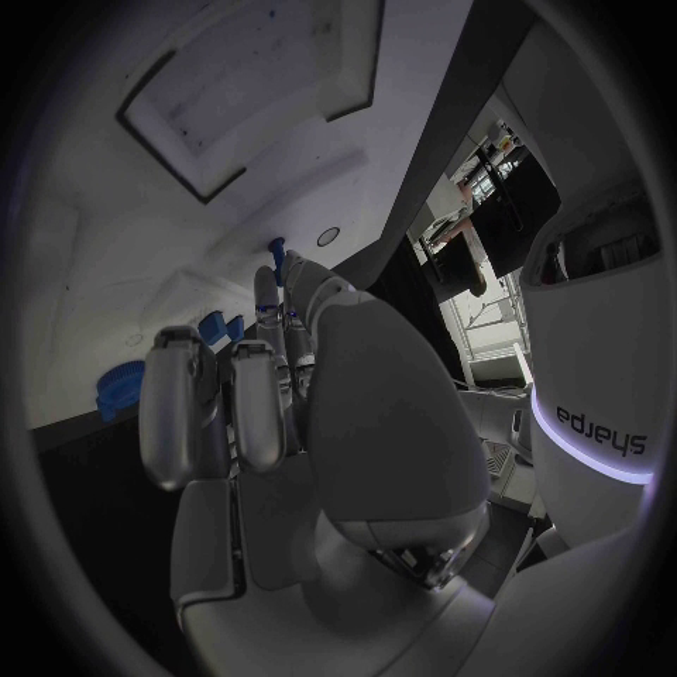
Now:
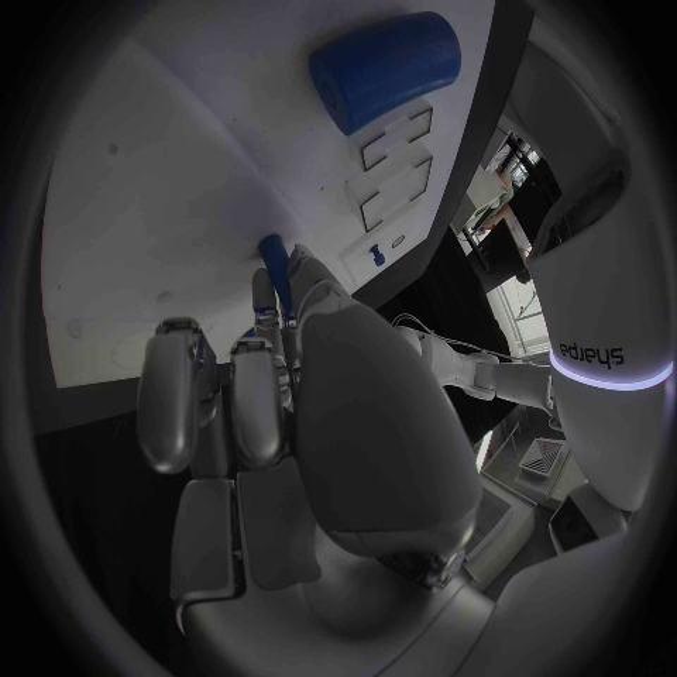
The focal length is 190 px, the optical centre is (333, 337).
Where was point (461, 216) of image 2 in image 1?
[419, 225]
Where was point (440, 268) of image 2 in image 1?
[393, 276]
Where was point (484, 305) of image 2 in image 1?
[437, 315]
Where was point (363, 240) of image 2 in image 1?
[247, 230]
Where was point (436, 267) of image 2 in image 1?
[389, 275]
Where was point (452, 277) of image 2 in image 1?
[405, 286]
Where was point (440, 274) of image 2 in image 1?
[393, 282]
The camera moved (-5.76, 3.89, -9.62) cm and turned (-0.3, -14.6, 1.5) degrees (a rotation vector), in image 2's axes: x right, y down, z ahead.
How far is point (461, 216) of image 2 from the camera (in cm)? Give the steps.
Match in image 1: (419, 225)
Lens distortion: too large to triangulate
Estimated depth ~ 113.3 cm
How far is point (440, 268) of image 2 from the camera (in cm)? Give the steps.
Match in image 1: (393, 276)
Lens distortion: too large to triangulate
Estimated depth ~ 128.1 cm
